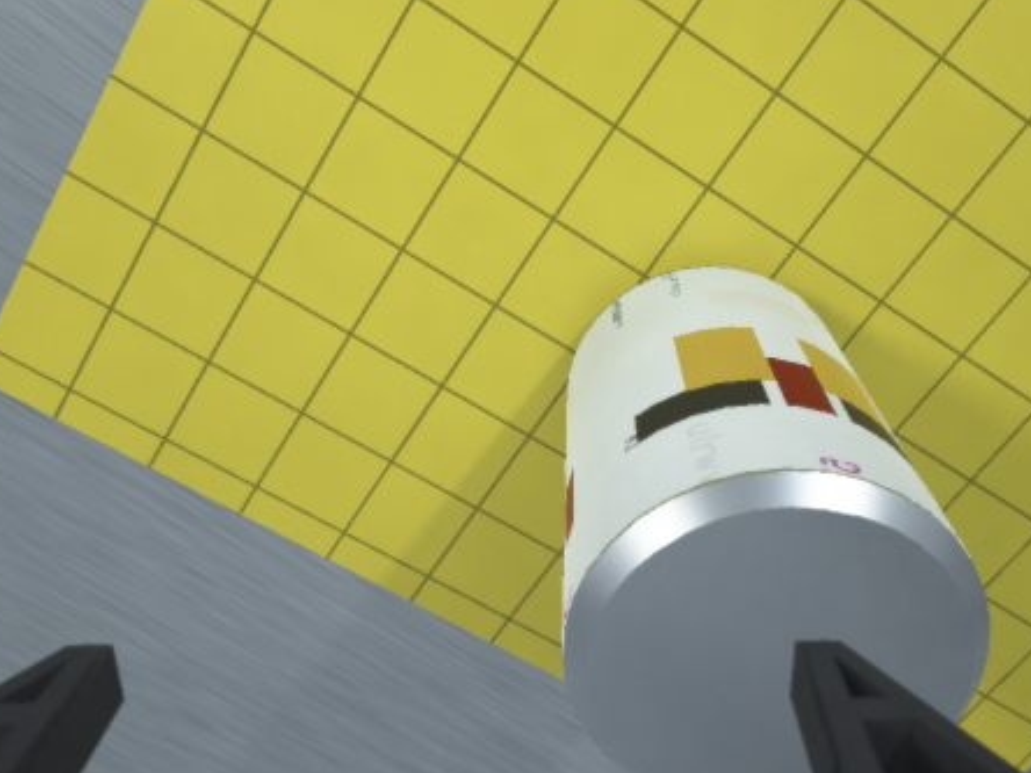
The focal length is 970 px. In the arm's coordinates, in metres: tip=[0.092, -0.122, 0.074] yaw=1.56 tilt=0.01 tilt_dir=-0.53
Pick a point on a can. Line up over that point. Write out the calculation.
Can: pixel (741, 539)
Where the gripper would land: (527, 231)
Error right in the image: about 0.039 m
Error up in the image: about -0.019 m
Image right, in the arm's axes = (cos(yaw), sin(yaw)) = (cos(1.56), sin(1.56)) = (0.011, 1.000)
Image up, in the arm's axes = (-sin(yaw), cos(yaw)) = (-1.000, 0.011)
Move = error right * image right + error up * image up = 0.039 * (0.011, 1.000) + (-0.019) * (-1.000, 0.011) = (0.019, 0.039) m
Target = tip + move = (0.092, -0.122) + (0.019, 0.039) = (0.111, -0.083) m
Length of the move = sqrt(0.019^2 + 0.039^2) = 0.043 m
Lined up already (within 0.02 m)? 0.043 >= 0.02, so no
